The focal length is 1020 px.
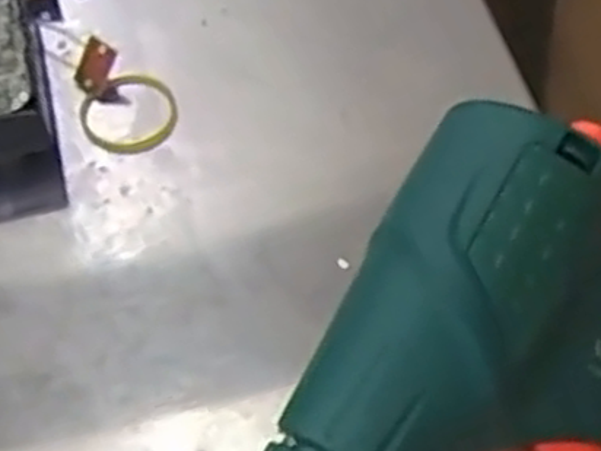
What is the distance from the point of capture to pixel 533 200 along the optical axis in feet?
0.648

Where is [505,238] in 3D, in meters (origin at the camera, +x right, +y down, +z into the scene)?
(0.040, 0.003, 0.196)

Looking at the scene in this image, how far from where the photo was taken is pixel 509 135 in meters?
0.204

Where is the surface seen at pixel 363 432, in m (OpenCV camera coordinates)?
(0.012, 0.039, 0.191)

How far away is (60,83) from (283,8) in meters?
0.084

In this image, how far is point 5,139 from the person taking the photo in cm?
31.7

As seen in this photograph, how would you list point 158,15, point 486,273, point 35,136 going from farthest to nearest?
1. point 158,15
2. point 35,136
3. point 486,273

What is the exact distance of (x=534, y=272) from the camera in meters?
0.197

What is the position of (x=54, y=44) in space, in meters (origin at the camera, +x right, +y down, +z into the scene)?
(-0.083, -0.061, 0.354)

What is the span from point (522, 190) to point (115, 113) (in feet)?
0.602

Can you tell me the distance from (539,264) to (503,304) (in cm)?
1.1

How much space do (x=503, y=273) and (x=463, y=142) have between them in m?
0.030

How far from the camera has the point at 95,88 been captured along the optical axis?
1.133 ft

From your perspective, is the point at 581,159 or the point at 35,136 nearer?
the point at 581,159

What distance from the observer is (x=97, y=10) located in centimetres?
36.6

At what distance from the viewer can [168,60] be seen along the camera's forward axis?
368mm

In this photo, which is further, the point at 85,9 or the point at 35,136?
the point at 85,9

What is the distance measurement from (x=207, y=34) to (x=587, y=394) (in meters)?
0.209

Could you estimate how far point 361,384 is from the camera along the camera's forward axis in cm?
19.4

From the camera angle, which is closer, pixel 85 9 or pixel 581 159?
pixel 581 159

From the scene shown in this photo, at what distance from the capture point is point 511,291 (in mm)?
196

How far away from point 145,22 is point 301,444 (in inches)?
8.25

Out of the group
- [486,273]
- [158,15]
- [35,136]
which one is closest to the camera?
[486,273]
